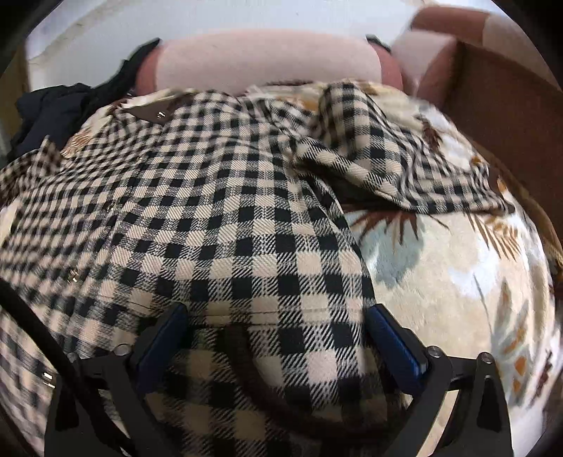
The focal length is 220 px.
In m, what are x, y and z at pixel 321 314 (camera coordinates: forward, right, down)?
(0.107, 0.023, 0.037)

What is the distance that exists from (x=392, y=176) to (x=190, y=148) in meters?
0.228

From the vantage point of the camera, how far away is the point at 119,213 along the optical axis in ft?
0.544

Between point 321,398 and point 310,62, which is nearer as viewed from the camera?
point 321,398

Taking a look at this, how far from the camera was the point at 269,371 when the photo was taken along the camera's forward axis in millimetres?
92

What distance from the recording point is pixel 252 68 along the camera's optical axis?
0.427 metres

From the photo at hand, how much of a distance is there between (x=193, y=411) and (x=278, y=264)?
97 mm

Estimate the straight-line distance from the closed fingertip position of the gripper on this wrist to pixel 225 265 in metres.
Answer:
0.041

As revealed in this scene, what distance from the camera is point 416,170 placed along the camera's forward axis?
0.207m

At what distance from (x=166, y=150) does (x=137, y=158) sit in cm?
4.4

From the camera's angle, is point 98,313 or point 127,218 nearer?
point 98,313

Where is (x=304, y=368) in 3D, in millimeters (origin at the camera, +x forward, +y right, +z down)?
(93, 13, 62)

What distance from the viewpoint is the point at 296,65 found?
0.426 m

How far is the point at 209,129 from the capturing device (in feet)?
0.852

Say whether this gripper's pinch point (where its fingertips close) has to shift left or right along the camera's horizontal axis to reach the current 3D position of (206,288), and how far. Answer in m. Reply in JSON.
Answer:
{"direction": "left", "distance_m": 0.044}

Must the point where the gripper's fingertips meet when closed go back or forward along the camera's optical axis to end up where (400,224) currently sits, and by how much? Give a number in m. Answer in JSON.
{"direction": "forward", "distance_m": 0.029}

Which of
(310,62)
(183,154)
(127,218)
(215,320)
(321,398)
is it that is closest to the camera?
(321,398)

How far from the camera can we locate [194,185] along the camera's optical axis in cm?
19.8

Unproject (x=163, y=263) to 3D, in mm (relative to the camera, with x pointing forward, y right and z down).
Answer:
(133, -78, 14)

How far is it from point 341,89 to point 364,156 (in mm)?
107

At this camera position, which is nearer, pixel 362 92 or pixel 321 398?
pixel 321 398

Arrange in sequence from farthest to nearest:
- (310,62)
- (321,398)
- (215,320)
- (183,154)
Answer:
(310,62) → (183,154) → (215,320) → (321,398)

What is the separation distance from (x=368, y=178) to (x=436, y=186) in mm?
111

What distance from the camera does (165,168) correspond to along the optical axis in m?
0.213

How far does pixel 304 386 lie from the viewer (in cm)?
8.8

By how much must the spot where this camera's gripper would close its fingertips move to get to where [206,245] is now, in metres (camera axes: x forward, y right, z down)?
(0.016, -0.051, -0.034)
